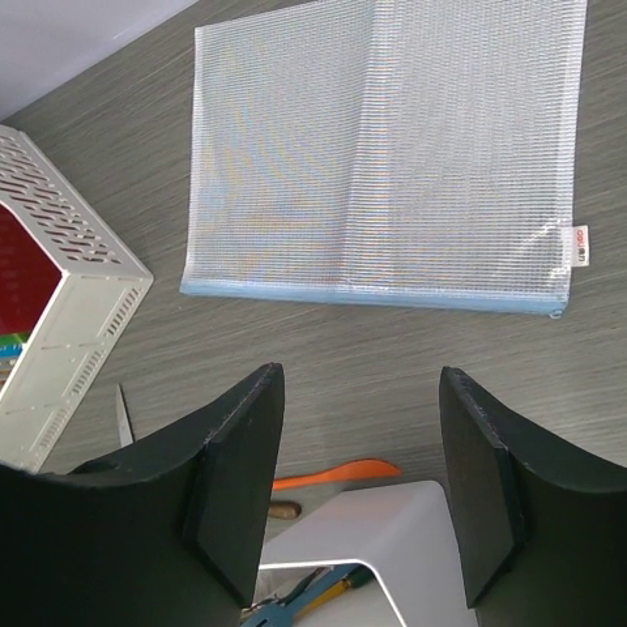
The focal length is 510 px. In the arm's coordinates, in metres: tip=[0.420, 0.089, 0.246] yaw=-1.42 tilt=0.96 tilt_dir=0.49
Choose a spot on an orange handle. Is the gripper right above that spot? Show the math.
Orange handle: pixel (365, 469)
Where the gripper would land: (503, 344)
Gap right in the picture: about -0.105 m
Gap up in the picture: about -0.100 m
Picture right, in the arm's axes = (cos(yaw), sin(yaw)) = (cos(-1.42), sin(-1.42)) = (0.150, -0.989)
Picture up, in the arm's axes = (-sin(yaw), cos(yaw)) = (0.989, 0.150)
Move = gap right * picture right + gap up * picture up = -0.105 * (0.150, -0.989) + (-0.100) * (0.989, 0.150) = (-0.115, 0.089) m
Goal = tip + move = (0.420, 0.089) + (-0.115, 0.089) = (0.305, 0.178) m
Length of the move = sqrt((-0.115)^2 + 0.089^2) = 0.145 m
Lined up (within 0.02 m)? 0.145 >= 0.02, so no
